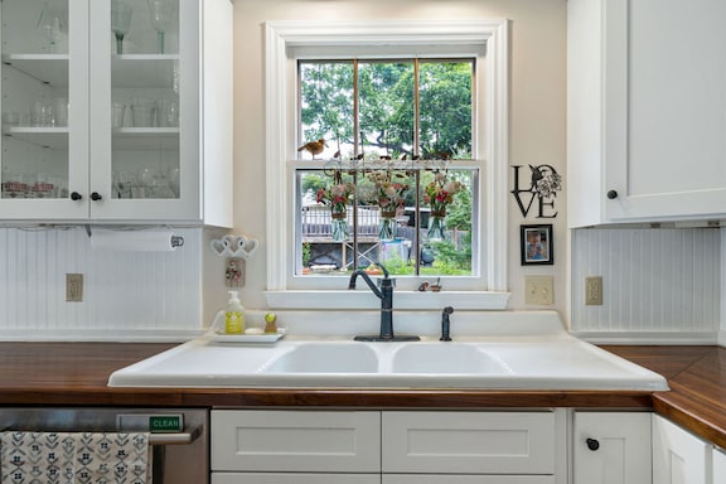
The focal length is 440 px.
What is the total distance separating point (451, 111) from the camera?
192 centimetres

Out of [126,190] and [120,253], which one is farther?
[120,253]

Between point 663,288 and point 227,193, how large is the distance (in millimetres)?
1766

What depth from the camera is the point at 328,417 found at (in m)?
1.19

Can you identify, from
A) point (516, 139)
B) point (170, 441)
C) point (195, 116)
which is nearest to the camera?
point (170, 441)

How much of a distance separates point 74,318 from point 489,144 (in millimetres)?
1840

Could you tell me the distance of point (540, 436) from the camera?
1161 millimetres

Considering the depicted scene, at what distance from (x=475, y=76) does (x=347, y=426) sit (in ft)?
4.94

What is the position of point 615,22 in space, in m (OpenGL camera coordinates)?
(0.81, 0.71, -1.40)

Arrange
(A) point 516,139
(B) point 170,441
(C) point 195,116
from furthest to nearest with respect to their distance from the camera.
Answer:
(A) point 516,139 > (C) point 195,116 > (B) point 170,441

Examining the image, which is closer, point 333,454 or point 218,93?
point 333,454

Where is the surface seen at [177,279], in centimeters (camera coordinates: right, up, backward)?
(-75, -15, -181)

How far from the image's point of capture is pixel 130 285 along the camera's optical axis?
1818 millimetres

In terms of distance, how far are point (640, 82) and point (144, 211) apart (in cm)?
166

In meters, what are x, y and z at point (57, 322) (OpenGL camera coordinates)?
(-1.24, -0.33, -1.83)

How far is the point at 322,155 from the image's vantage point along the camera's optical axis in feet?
6.33

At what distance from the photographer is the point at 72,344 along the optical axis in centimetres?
177

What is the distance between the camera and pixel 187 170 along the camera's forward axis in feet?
4.97

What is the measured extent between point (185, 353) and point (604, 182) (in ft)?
5.03

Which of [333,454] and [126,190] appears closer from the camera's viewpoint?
[333,454]

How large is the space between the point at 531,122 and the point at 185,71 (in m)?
1.31

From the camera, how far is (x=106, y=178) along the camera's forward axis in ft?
5.00

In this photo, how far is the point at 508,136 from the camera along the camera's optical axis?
1781mm
